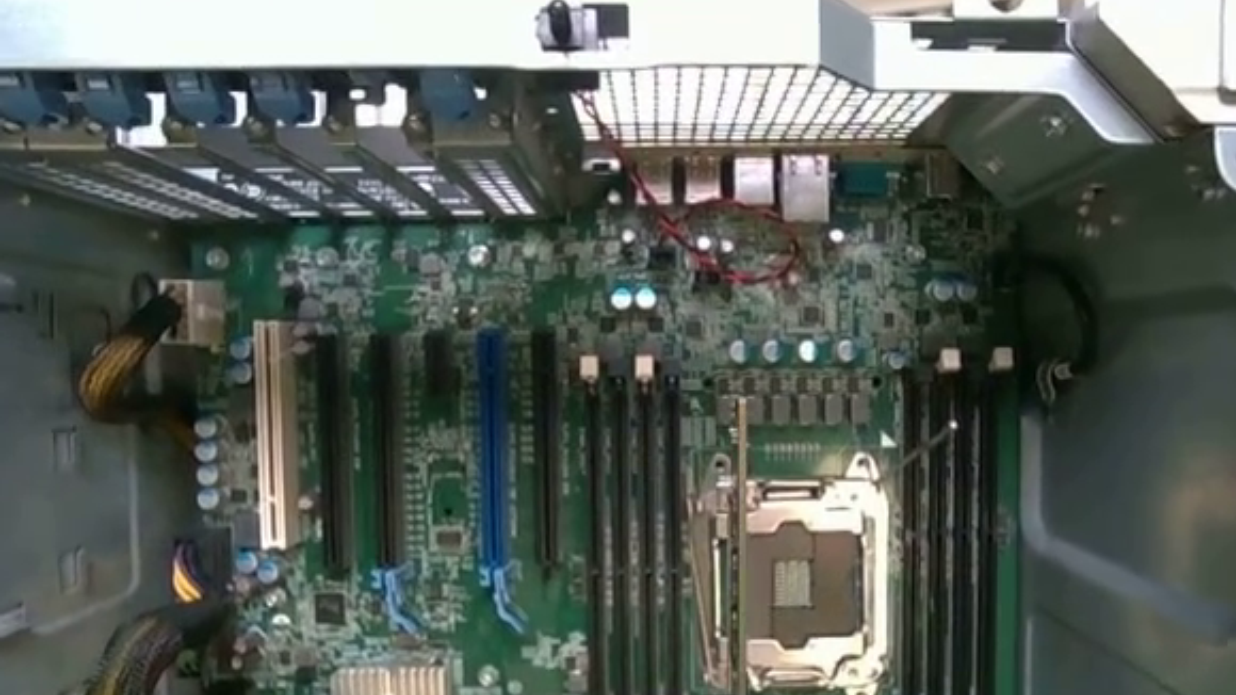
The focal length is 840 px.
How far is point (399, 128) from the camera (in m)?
0.218
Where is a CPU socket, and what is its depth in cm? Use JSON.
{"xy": [812, 570], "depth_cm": 33.4}
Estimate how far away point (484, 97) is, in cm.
21.4
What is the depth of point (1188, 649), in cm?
23.0
